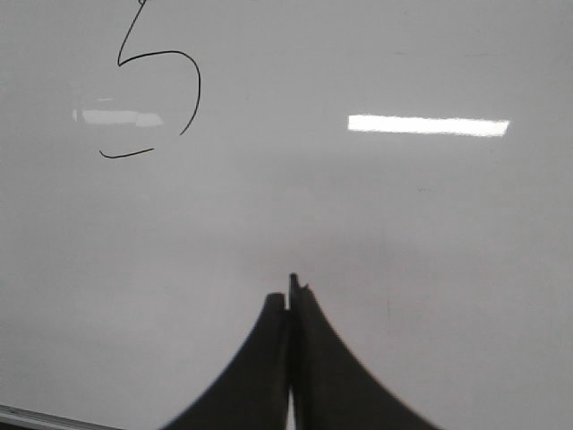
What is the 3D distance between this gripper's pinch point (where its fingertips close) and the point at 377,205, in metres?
0.235

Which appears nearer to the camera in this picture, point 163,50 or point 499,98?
point 499,98

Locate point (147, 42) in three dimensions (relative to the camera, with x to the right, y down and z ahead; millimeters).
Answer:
(-116, -137, 376)

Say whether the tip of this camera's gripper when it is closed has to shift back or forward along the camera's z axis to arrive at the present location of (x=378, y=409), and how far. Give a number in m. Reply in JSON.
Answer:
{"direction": "back", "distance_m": 0.052}

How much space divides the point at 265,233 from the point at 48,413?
0.918ft

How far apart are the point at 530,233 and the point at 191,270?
0.860 ft

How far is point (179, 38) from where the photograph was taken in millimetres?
369

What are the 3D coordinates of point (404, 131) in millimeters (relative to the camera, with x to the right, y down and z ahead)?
(91, -55, 333)

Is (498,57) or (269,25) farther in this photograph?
(269,25)

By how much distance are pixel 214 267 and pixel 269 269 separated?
47mm

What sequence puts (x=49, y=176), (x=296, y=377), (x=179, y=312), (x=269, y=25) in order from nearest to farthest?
(x=296, y=377) < (x=269, y=25) < (x=179, y=312) < (x=49, y=176)

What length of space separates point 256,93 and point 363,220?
0.133 meters

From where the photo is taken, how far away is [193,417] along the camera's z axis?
64mm

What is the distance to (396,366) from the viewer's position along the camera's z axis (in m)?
0.334

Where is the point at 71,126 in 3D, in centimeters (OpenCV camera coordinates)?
(-19.0, -7.0, 39.8)

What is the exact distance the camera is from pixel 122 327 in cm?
39.1

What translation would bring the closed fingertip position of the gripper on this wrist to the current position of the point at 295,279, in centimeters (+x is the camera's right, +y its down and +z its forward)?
(0.7, 2.9, 23.7)

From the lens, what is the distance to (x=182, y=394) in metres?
0.378

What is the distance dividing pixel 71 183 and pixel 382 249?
279 millimetres

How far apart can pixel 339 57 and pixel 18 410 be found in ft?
1.465

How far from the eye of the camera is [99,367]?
15.73 inches

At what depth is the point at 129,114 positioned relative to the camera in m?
0.384

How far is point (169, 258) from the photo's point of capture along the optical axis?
378 millimetres

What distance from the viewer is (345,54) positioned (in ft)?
1.116

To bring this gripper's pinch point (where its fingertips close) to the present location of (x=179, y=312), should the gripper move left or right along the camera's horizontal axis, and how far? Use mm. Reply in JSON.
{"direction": "left", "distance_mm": 92}

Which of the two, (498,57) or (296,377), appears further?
(498,57)

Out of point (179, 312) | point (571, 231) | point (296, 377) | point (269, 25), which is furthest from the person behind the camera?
point (179, 312)
